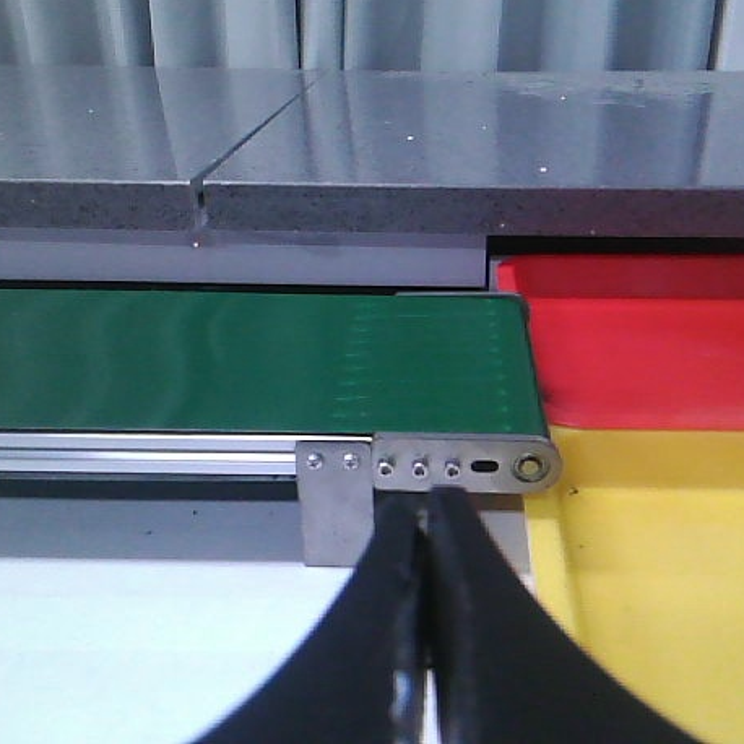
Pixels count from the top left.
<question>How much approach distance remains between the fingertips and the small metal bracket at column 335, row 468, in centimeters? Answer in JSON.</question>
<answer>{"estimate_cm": 20.5}</answer>
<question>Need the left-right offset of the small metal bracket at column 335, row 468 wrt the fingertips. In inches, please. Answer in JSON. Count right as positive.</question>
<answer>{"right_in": -1.6}</answer>
